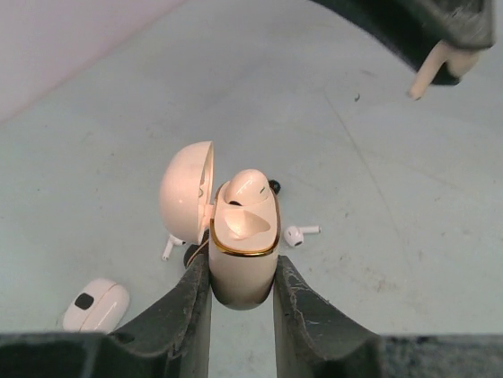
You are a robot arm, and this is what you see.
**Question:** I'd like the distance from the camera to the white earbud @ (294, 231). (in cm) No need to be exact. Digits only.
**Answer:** 32

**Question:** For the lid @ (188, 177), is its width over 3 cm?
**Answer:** No

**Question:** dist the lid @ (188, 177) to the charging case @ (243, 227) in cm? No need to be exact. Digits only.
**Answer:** 2

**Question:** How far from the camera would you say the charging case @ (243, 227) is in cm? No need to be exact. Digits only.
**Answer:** 12

